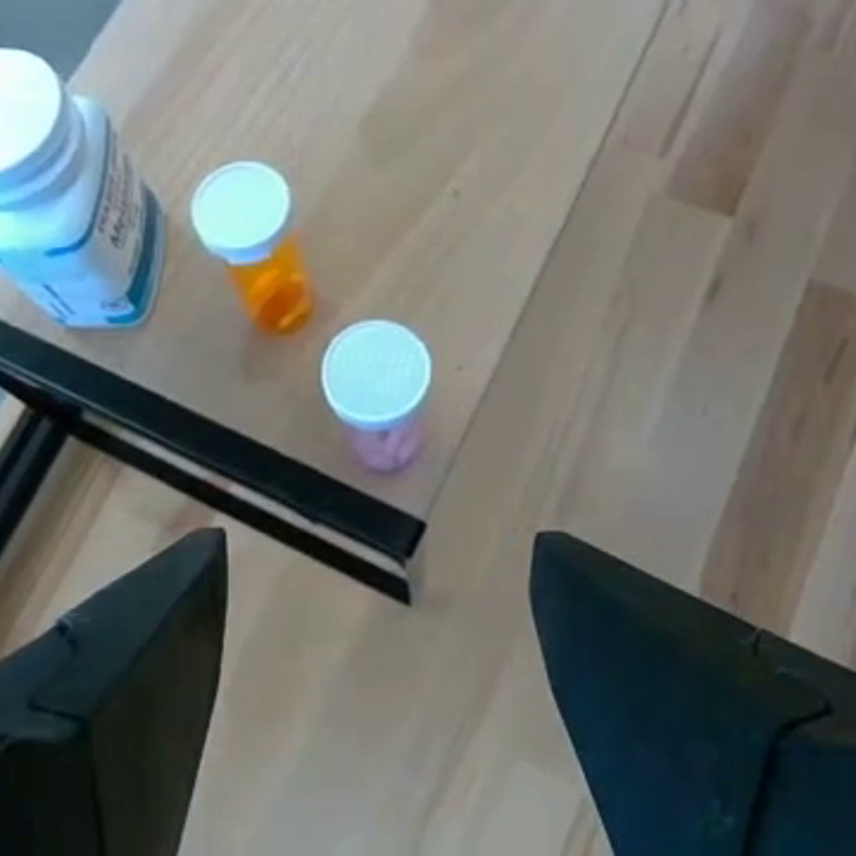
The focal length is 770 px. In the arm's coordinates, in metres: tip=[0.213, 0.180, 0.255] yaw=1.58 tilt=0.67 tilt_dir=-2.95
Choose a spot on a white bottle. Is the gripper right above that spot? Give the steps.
White bottle: at (22, 177)
Where the gripper would land: (428, 650)
Offset right in the picture ≈ -0.093 m
Offset up in the picture ≈ 0.106 m
Picture right, in the arm's axes = (cos(yaw), sin(yaw)) = (cos(1.58), sin(1.58)) = (-0.009, 1.000)
Picture up, in the arm's axes = (-sin(yaw), cos(yaw)) = (-1.000, -0.009)
Move = offset right × picture right + offset up × picture up = -0.093 × (-0.009, 1.000) + 0.106 × (-1.000, -0.009) = (-0.105, -0.094) m
Target = tip + move = (0.213, 0.180) + (-0.105, -0.094) = (0.108, 0.086) m
Distance to move = √((-0.105)² + (-0.094)²) = 0.141 m
Lined up (within 0.02 m)? 0.141 ≥ 0.02, so no
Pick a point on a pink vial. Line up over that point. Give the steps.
Pink vial: at (376, 391)
Where the gripper would land: (428, 650)
Offset right in the picture ≈ -0.007 m
Offset up in the picture ≈ 0.051 m
Picture right, in the arm's axes = (cos(yaw), sin(yaw)) = (cos(1.58), sin(1.58)) = (-0.009, 1.000)
Picture up, in the arm's axes = (-sin(yaw), cos(yaw)) = (-1.000, -0.009)
Move = offset right × picture right + offset up × picture up = -0.007 × (-0.009, 1.000) + 0.051 × (-1.000, -0.009) = (-0.051, -0.007) m
Target = tip + move = (0.213, 0.180) + (-0.051, -0.007) = (0.162, 0.173) m
Distance to move = √((-0.051)² + (-0.007)²) = 0.051 m
Lined up already (within 0.02 m)? 0.051 ≥ 0.02, so no
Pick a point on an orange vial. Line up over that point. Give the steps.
Orange vial: at (255, 238)
Where the gripper would land: (428, 650)
Offset right in the picture ≈ -0.036 m
Offset up in the picture ≈ 0.093 m
Picture right, in the arm's axes = (cos(yaw), sin(yaw)) = (cos(1.58), sin(1.58)) = (-0.009, 1.000)
Picture up, in the arm's axes = (-sin(yaw), cos(yaw)) = (-1.000, -0.009)
Move = offset right × picture right + offset up × picture up = -0.036 × (-0.009, 1.000) + 0.093 × (-1.000, -0.009) = (-0.093, -0.037) m
Target = tip + move = (0.213, 0.180) + (-0.093, -0.037) = (0.120, 0.143) m
Distance to move = √((-0.093)² + (-0.037)²) = 0.100 m
Lined up already (within 0.02 m)? 0.100 ≥ 0.02, so no
